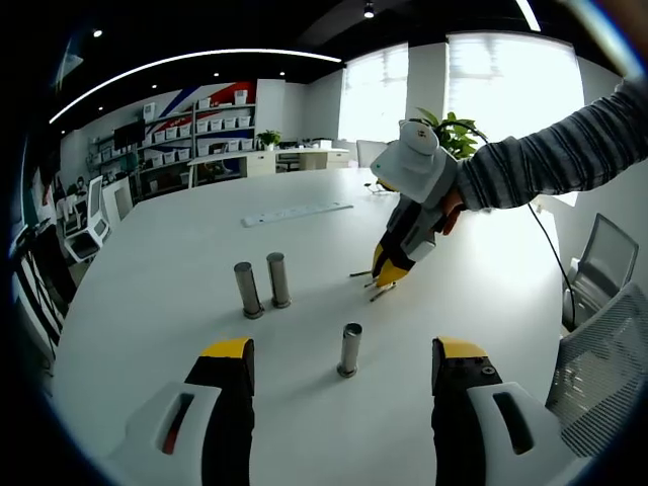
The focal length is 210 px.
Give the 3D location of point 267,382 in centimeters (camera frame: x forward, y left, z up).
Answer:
(15.7, 6.3, -12.1)

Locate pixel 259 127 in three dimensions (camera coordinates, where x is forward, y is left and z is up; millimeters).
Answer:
(4381, 1903, 2925)

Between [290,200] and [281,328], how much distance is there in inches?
18.08

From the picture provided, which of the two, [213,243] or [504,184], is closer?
[504,184]

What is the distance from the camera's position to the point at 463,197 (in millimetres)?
193

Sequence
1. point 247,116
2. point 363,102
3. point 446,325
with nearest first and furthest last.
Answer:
point 446,325 → point 363,102 → point 247,116

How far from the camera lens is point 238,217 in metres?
0.485

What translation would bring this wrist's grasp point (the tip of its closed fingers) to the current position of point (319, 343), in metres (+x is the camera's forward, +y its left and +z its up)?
(0.087, 0.022, -0.040)

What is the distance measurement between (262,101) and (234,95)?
75.5cm

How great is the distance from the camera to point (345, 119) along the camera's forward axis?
380.6cm

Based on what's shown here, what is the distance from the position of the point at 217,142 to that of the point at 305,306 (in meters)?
5.230

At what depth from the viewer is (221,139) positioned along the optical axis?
12.989ft

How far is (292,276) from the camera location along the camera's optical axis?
0.298 metres

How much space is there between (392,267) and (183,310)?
27.3 cm

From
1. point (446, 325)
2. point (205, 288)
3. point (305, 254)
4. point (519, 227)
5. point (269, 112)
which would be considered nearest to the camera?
point (446, 325)

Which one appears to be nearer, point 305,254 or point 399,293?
point 399,293

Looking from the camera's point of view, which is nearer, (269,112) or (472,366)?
(472,366)

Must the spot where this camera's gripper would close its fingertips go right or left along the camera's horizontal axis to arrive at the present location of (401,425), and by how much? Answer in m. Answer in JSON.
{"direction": "right", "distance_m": 0.049}

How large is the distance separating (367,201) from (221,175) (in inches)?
164.73

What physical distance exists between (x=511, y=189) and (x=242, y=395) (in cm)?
25.9

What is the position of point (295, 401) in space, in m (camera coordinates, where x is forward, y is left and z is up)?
(0.144, 0.036, -0.130)

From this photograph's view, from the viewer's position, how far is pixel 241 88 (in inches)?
148.55

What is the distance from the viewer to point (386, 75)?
2.671 metres

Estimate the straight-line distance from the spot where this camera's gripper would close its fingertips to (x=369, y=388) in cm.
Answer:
8.3

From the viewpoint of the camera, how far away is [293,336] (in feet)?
0.683

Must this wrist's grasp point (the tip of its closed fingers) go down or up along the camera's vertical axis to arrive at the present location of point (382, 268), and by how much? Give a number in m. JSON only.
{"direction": "up", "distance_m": 0.031}

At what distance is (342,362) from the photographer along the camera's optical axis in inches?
6.50
